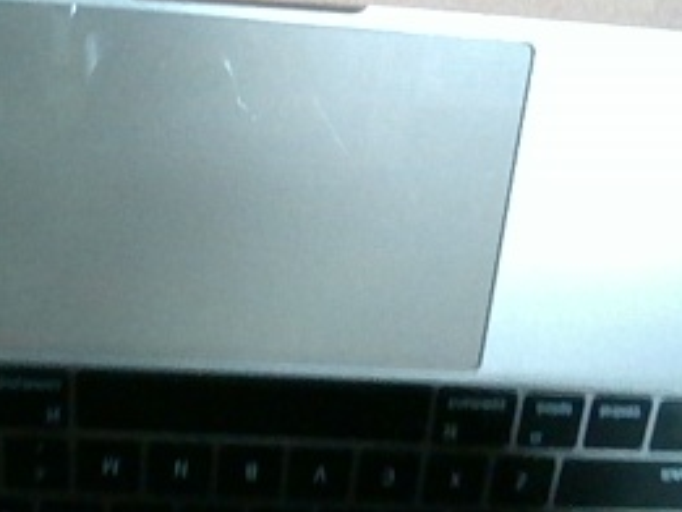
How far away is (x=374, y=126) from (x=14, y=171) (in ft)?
0.28

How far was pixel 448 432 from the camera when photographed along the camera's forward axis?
0.27 m

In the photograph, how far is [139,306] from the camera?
25.0 centimetres

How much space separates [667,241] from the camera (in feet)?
0.88

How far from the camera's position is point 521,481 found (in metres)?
0.28

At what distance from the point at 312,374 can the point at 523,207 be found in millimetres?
67

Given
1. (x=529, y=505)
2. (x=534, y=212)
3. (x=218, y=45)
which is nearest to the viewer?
(x=218, y=45)

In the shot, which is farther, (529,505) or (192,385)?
(529,505)

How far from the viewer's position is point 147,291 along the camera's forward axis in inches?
9.81

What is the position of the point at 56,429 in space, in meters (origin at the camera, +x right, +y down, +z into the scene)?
(-0.074, 0.045, 0.254)

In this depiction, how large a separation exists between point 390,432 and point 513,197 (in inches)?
2.68

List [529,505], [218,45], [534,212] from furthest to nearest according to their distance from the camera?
[529,505] → [534,212] → [218,45]

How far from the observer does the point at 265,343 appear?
0.845 feet

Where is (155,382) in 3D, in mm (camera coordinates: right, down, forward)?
(-47, 32, 255)

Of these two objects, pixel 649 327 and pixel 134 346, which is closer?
pixel 134 346

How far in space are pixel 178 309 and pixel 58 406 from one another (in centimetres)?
4.0

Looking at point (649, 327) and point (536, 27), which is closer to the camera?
point (536, 27)

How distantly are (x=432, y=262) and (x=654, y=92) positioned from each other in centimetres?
6.6

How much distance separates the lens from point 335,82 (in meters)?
0.24

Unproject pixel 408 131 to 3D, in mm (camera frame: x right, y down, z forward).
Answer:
(16, -29, 249)

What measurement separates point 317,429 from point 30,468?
0.08 metres

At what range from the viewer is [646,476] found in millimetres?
284

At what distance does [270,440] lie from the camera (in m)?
0.26
